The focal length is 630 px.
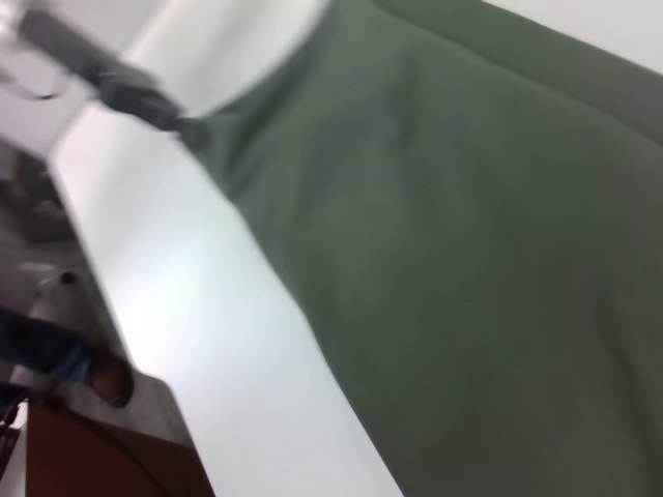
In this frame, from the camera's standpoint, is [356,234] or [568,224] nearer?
[568,224]

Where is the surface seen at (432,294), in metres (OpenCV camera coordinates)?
(0.056, 0.027, 0.372)

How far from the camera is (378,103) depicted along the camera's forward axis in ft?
1.496

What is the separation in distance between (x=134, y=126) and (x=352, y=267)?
1.196ft

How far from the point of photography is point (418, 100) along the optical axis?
43.5 cm

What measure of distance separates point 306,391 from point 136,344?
0.190 metres

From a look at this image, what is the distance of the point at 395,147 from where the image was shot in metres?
0.432

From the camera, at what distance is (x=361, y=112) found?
0.463 meters

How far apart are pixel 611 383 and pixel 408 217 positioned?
6.21 inches

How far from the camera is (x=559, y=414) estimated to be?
308 millimetres

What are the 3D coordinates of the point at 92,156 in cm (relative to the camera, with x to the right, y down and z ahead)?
(-26.8, -10.1, 69.1)

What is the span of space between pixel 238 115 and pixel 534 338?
33.3 cm

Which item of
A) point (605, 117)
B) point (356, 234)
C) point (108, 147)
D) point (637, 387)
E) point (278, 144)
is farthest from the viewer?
point (108, 147)

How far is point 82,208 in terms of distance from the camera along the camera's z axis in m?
0.661

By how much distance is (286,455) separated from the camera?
389mm

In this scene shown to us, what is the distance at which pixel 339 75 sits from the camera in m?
0.492

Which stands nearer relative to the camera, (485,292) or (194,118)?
(485,292)

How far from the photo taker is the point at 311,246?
444mm

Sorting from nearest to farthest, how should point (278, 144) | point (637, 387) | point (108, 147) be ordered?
point (637, 387) < point (278, 144) < point (108, 147)

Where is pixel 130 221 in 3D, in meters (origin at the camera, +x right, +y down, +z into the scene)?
(-0.197, -0.027, 0.598)

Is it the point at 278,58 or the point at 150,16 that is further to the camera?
the point at 150,16

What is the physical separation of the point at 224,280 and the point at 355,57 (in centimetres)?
20.1

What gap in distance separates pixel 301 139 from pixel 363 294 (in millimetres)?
154
